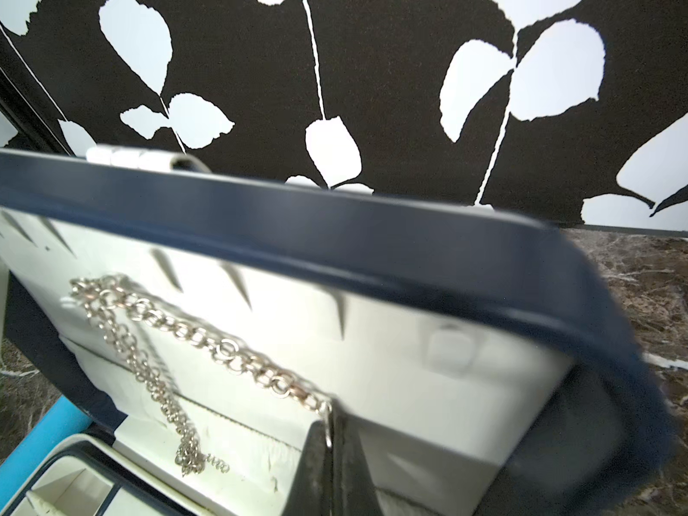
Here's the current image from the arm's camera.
Q: Less than 60 cm from the camera: is that where the spot at pixel <614, 119> is?
A: yes
Q: Less than 50 cm from the camera: is that where the spot at pixel <647, 96> is?
A: yes
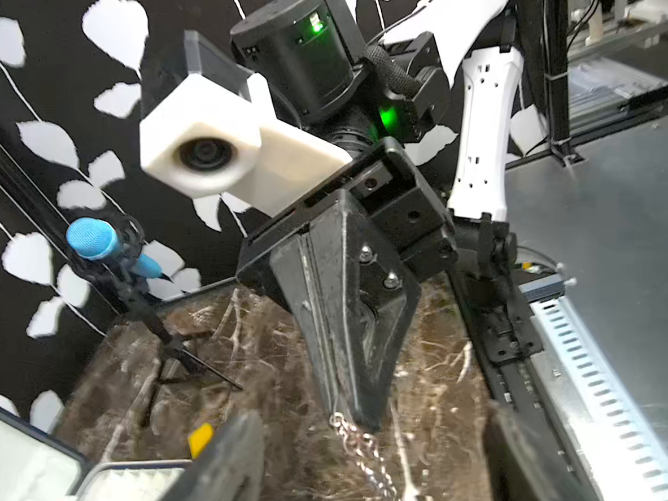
Q: Less than 49 cm from the camera: is that where the spot at pixel <1, 395> is?
A: no
Q: Less than 90 cm from the camera: is that where the spot at pixel <509, 51> is?
A: yes
